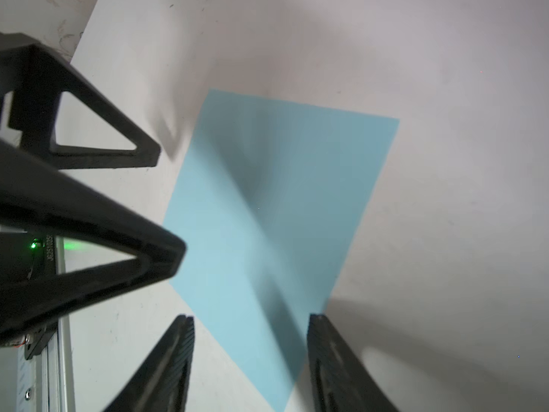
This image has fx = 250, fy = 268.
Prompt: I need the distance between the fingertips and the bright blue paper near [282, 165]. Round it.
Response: 3 inches.

